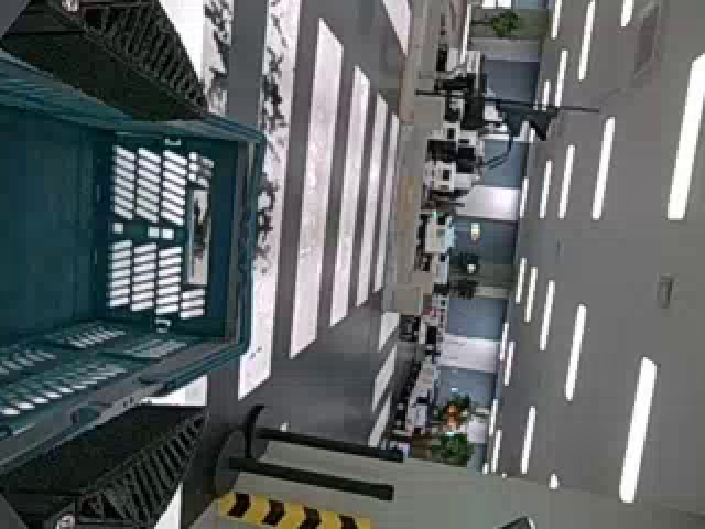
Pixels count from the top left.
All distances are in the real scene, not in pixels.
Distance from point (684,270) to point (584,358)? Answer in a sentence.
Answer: The real-world distance between point (584,358) and point (684,270) is approximately 262.6 centimeters.
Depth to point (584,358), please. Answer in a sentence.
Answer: The camera is separated from point (584,358) by 571.6 centimeters.
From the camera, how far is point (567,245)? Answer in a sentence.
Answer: In this image, the depth of point (567,245) is roughly 750.9 centimeters.
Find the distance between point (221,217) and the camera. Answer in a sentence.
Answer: Point (221,217) has a depth from the camera of 44.8 centimeters.
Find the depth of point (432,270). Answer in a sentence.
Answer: Point (432,270) has a depth from the camera of 978.9 centimeters.
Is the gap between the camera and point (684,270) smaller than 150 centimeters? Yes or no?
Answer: no
